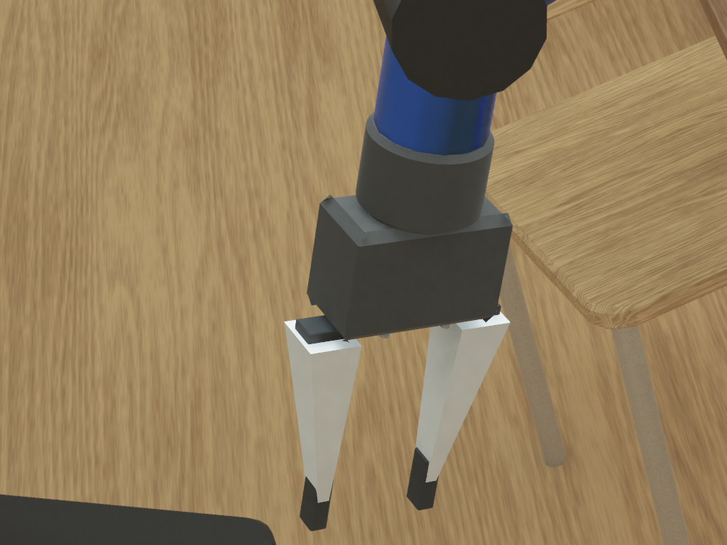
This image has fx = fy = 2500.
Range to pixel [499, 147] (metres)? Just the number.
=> 2.80
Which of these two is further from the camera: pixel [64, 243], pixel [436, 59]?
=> pixel [64, 243]
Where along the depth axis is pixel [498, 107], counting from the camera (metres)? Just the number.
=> 3.80
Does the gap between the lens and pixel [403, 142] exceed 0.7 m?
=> Yes.
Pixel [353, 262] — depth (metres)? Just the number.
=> 1.18
